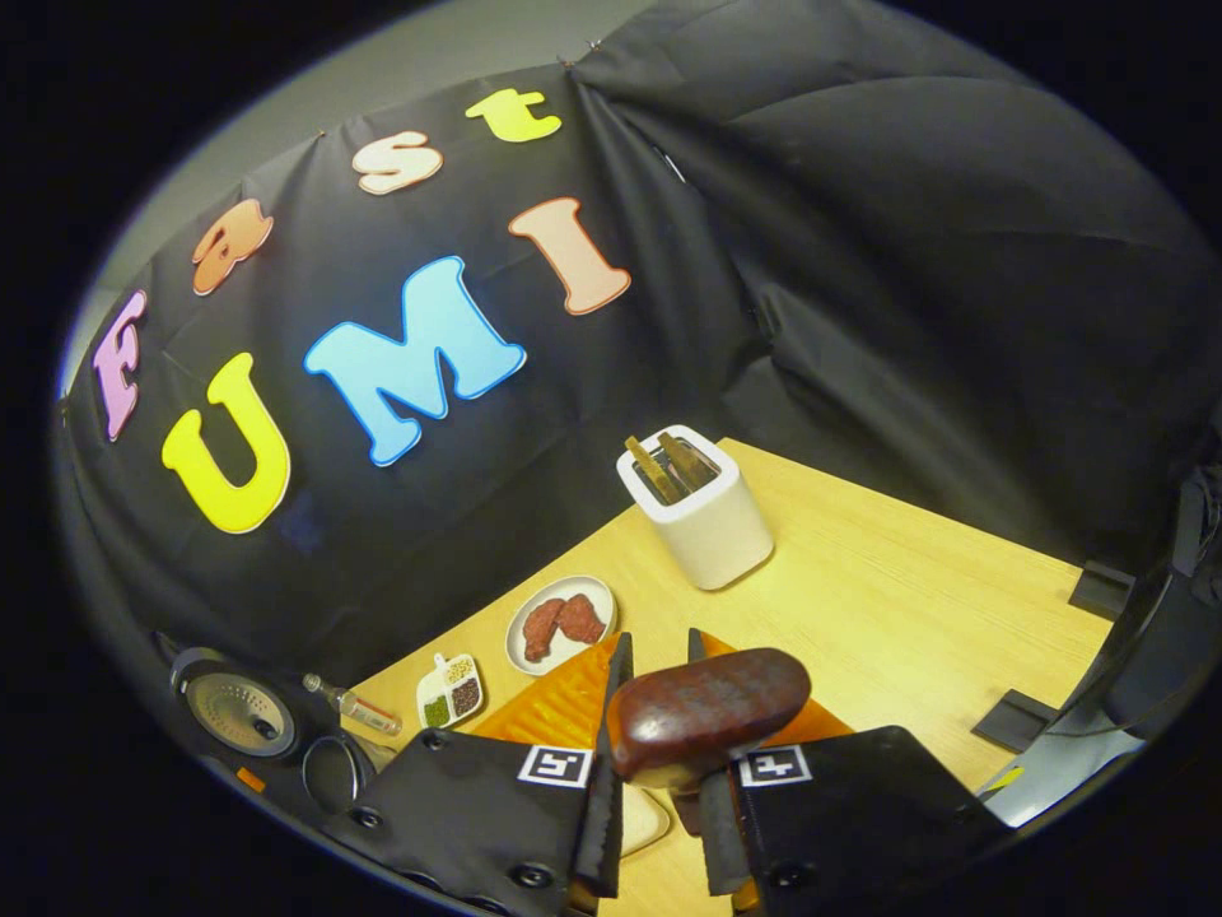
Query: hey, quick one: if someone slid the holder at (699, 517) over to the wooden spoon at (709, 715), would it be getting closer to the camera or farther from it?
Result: Closer.
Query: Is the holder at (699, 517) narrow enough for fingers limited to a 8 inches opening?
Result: Yes.
